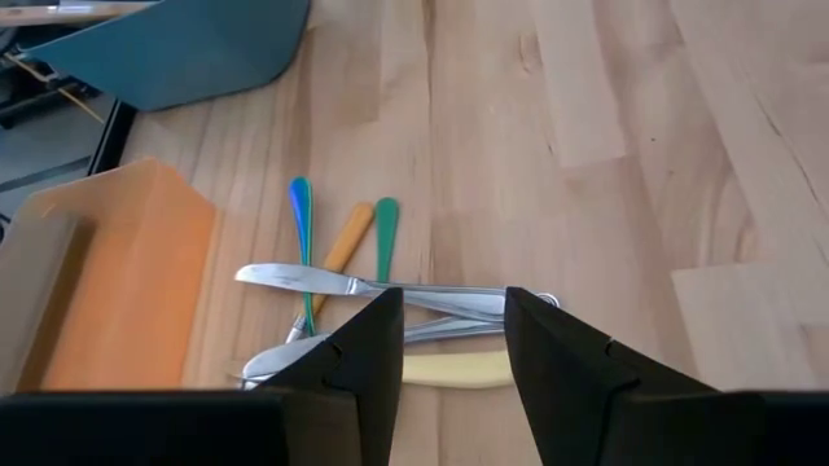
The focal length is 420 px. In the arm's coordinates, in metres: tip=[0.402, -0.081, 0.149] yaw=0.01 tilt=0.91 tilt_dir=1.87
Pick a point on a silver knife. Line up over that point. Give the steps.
Silver knife: at (464, 302)
Spot straight below the gripper: (532, 395)
Offset right in the image ≈ -0.032 m
Offset up in the image ≈ 0.055 m
Image right, in the arm's axes = (cos(yaw), sin(yaw)) = (cos(0.01), sin(0.01)) = (1.000, 0.010)
Image up, in the arm's axes = (-sin(yaw), cos(yaw)) = (-0.010, 1.000)
Move = offset right · image right + offset up · image up = -0.032 · (1.000, 0.010) + 0.055 · (-0.010, 1.000) = (-0.033, 0.055) m
New position = tip + move = (0.402, -0.081) + (-0.033, 0.055) = (0.369, -0.026) m
Length of the move = √((-0.033)² + 0.055²) = 0.064 m
Lined up to begin with (within 0.02 m)? 0.064 ≥ 0.02, so no
